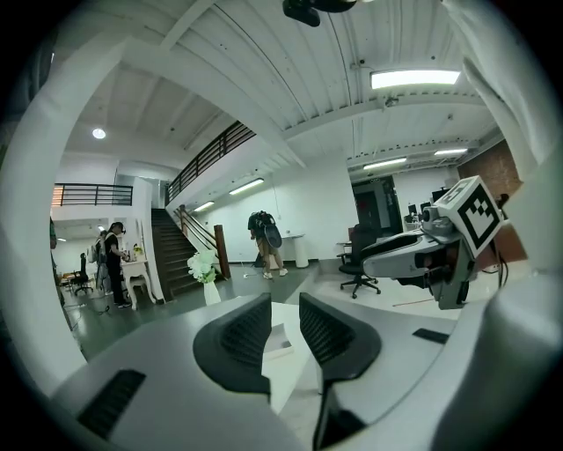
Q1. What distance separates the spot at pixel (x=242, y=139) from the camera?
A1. 104 inches

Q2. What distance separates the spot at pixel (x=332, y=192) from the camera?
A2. 115 inches

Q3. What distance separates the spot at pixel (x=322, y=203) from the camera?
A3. 119 inches

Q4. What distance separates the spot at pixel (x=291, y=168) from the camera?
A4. 132 inches

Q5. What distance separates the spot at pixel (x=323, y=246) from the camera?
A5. 120 inches

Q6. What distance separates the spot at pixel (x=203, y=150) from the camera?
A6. 133 inches

